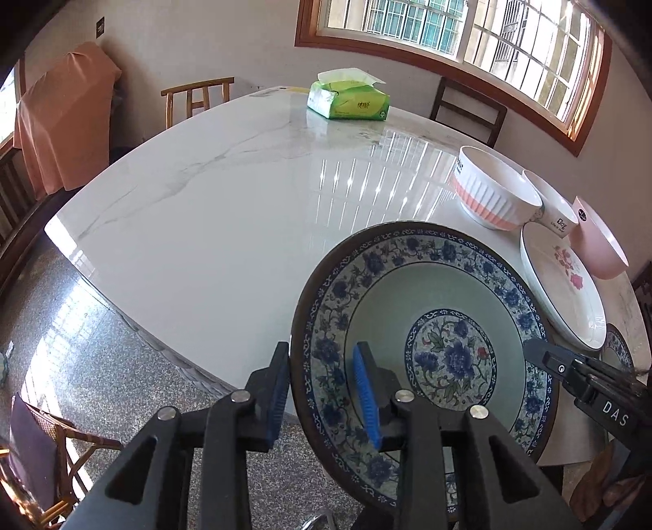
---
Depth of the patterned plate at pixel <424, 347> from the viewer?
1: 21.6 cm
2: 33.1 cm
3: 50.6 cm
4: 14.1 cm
4
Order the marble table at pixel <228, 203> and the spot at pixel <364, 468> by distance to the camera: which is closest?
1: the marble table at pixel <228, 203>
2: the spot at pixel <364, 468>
2
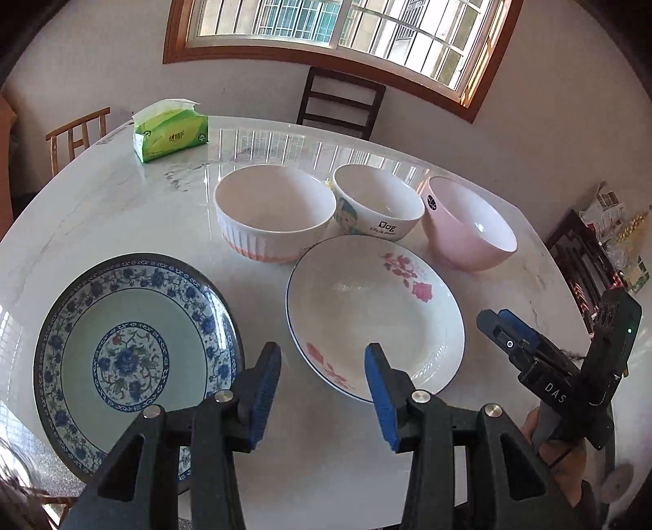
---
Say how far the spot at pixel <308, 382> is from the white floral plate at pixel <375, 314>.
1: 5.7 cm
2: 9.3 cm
2
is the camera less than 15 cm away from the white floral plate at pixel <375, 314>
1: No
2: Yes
1
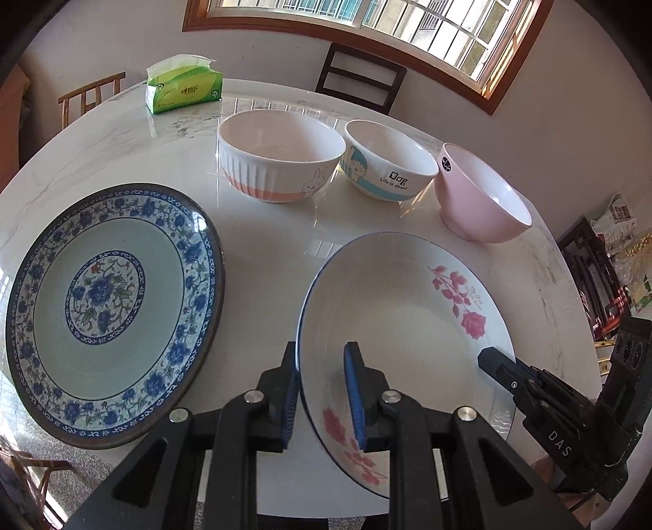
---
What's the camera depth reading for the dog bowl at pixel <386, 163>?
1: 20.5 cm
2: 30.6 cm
1
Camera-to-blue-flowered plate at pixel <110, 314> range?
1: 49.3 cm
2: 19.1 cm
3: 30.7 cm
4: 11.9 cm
4
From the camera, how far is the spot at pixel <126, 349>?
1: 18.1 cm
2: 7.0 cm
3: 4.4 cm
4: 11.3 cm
4
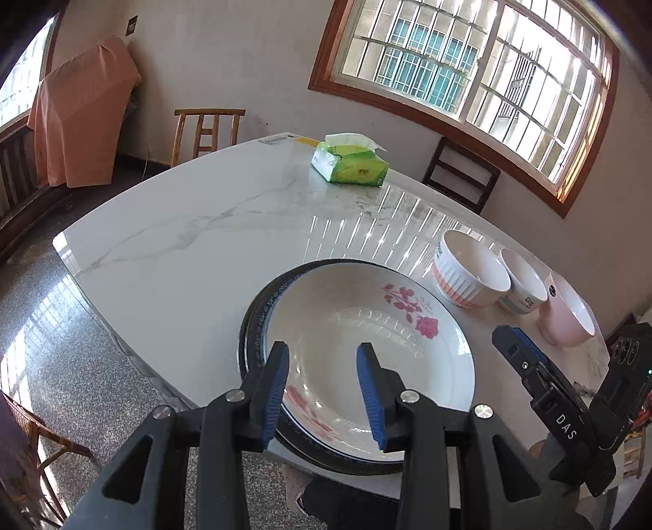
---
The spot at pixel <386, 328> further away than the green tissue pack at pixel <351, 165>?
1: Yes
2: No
2
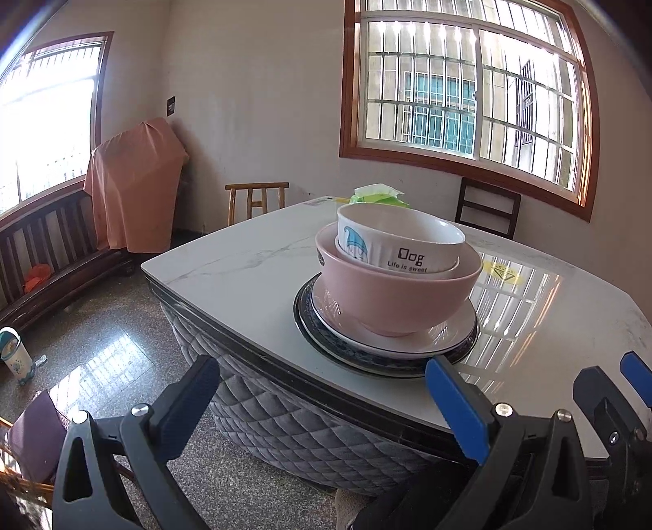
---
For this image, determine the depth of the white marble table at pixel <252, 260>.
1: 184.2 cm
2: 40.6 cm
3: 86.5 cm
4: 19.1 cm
2
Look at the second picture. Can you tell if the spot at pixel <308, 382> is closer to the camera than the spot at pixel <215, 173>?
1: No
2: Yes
2
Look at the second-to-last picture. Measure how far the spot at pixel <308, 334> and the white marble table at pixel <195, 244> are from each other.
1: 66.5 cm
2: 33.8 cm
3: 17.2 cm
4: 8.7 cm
3
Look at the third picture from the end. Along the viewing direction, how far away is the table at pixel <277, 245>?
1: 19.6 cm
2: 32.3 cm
1
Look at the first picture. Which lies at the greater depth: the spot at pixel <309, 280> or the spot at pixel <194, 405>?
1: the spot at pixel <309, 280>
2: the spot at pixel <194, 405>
2
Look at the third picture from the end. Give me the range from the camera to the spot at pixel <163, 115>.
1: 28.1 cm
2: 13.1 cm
1
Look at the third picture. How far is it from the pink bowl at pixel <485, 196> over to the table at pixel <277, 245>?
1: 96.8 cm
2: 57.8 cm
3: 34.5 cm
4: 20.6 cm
4
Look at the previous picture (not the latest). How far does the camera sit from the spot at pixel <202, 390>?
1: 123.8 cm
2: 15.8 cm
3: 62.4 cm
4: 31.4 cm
2
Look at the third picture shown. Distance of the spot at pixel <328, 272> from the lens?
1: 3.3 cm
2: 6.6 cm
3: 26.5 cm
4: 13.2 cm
4
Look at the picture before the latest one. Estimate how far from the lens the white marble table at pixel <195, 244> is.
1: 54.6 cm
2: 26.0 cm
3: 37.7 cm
2
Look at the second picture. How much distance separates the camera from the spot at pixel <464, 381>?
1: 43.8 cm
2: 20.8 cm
2
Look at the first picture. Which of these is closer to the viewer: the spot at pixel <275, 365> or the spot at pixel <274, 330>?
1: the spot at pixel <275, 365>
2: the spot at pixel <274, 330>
1
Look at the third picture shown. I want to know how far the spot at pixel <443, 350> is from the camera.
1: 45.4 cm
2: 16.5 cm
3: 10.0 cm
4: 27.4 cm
2
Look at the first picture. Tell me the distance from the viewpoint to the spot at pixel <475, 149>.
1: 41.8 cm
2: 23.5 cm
2
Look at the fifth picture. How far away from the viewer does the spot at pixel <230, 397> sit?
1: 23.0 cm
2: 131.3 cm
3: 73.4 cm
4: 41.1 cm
4
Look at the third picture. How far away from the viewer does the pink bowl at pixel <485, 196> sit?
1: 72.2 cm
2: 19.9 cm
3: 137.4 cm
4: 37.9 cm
2
